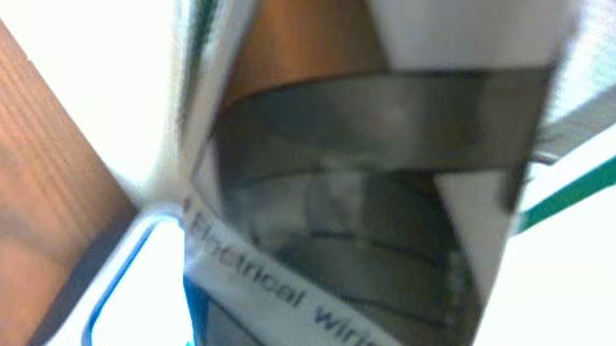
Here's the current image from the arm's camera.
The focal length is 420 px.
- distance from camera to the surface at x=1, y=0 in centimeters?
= 27.6
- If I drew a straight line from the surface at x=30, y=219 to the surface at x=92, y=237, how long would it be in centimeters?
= 4.7
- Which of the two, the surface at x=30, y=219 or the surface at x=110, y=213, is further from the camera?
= surface at x=110, y=213
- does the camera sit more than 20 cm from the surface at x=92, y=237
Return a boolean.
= true
